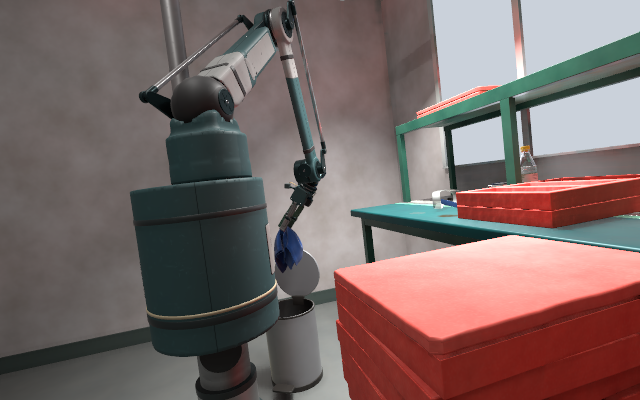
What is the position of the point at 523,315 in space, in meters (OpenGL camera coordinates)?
(0.228, -0.130, -0.372)

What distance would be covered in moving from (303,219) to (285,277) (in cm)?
80.8

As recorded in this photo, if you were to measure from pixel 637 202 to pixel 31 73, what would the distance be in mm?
2920

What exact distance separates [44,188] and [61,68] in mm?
750

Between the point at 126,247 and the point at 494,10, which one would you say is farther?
the point at 126,247

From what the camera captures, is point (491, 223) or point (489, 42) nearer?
point (491, 223)

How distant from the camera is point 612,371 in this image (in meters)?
0.408

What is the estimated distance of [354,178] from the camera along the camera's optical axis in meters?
2.591

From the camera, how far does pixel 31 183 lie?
202.3 cm

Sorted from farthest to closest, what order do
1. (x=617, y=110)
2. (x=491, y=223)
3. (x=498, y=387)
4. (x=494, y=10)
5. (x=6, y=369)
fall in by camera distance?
(x=6, y=369) → (x=494, y=10) → (x=617, y=110) → (x=491, y=223) → (x=498, y=387)

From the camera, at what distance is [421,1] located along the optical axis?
213.5 centimetres

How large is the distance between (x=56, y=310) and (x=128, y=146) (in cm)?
111.6

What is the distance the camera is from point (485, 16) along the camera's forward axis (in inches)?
65.39

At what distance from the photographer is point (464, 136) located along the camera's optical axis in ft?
6.271

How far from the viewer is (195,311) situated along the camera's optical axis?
25.43 inches

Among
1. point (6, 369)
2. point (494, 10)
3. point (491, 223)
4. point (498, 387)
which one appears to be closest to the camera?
point (498, 387)

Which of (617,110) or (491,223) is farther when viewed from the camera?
(617,110)

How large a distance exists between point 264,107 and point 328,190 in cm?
76.9

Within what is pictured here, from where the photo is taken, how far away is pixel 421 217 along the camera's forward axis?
121.4 cm

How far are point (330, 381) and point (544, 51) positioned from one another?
5.652 ft

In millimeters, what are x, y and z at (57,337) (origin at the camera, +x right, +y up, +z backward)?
(-1644, -861, -2075)

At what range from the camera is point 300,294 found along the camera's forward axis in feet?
5.568

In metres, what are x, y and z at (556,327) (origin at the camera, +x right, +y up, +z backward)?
(0.272, -0.146, -0.381)
